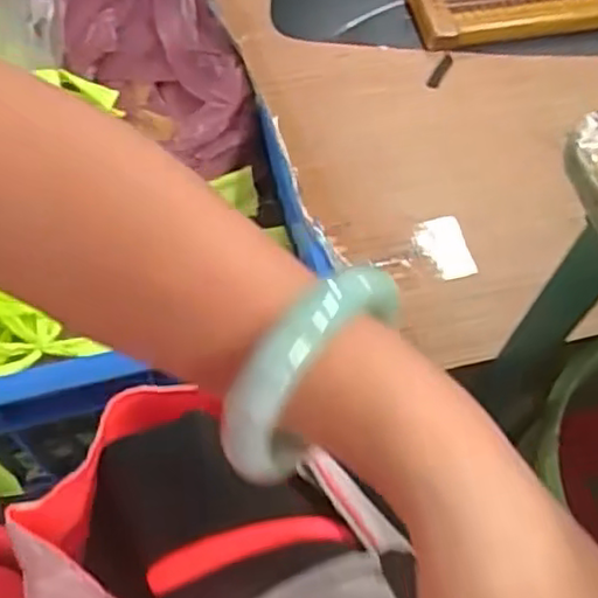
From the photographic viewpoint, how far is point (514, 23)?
751 mm

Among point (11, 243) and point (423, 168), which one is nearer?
point (11, 243)

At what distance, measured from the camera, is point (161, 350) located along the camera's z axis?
0.787ft

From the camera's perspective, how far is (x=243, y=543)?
291 millimetres

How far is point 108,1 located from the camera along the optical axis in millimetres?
871

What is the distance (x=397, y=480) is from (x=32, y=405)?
470mm

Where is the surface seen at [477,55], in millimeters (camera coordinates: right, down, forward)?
(181, -247, 747)

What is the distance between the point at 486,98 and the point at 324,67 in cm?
16.1

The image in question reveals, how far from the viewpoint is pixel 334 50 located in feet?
2.432

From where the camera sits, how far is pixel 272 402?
0.209 meters

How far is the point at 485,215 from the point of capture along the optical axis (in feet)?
2.102

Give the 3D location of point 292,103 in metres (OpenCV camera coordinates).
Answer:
(-0.005, -0.185, 0.709)

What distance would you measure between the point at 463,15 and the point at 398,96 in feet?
0.406

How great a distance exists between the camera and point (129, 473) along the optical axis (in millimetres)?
336

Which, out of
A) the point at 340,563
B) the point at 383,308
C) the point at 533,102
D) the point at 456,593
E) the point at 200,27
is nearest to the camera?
the point at 456,593

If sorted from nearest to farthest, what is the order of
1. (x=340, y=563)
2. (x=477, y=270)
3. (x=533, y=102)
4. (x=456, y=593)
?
(x=456, y=593) → (x=340, y=563) → (x=477, y=270) → (x=533, y=102)

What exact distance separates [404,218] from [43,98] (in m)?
0.439

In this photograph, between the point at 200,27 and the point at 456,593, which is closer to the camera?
the point at 456,593

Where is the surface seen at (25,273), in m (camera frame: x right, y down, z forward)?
(-0.086, -0.008, 0.245)

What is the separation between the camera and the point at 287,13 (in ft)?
2.517

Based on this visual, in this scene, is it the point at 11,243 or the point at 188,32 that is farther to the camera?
the point at 188,32

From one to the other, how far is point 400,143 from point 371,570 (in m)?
0.476

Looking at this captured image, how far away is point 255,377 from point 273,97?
546 millimetres
